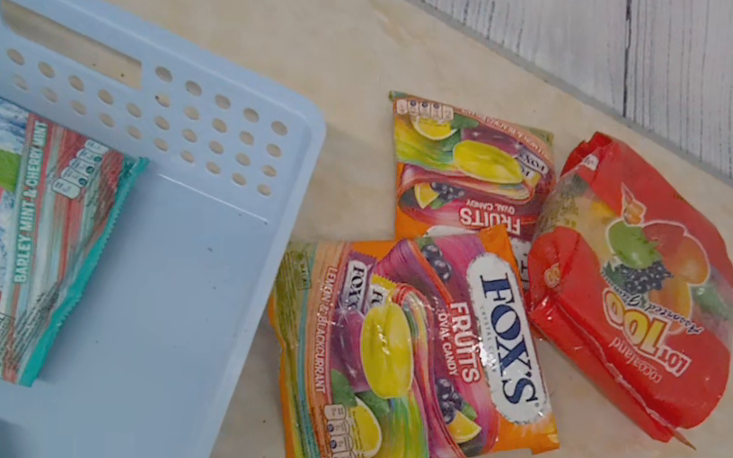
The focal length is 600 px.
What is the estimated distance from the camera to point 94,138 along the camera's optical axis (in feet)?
1.174

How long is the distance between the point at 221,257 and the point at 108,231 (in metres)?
0.058

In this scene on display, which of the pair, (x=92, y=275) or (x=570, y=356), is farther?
(x=570, y=356)

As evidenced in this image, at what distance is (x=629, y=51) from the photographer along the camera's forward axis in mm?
521

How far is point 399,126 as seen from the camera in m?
0.422

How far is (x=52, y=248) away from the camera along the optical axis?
30.3 cm

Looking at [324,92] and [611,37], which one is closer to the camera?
[324,92]

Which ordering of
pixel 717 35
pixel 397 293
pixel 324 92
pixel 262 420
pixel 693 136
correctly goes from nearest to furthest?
pixel 262 420, pixel 397 293, pixel 324 92, pixel 717 35, pixel 693 136

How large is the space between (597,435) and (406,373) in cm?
14.1

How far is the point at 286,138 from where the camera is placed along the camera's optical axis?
0.323m

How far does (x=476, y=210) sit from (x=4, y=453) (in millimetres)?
284

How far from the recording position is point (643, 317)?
13.68 inches

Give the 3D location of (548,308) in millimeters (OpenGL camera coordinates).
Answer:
(106, -45, -341)

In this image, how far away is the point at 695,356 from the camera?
1.133 ft

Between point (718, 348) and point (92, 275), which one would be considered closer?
point (92, 275)

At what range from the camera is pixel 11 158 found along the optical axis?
0.319 meters

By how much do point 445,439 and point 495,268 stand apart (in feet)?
0.328

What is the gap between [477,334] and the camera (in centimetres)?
33.5

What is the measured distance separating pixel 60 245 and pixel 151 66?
9.2cm

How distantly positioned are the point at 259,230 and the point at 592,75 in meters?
0.336

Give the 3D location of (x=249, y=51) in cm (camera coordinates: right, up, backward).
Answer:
(-7.6, 10.5, -43.7)

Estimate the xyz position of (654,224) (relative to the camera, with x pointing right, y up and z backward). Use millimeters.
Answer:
(187, 1, -383)

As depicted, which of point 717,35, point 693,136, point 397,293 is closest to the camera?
point 397,293
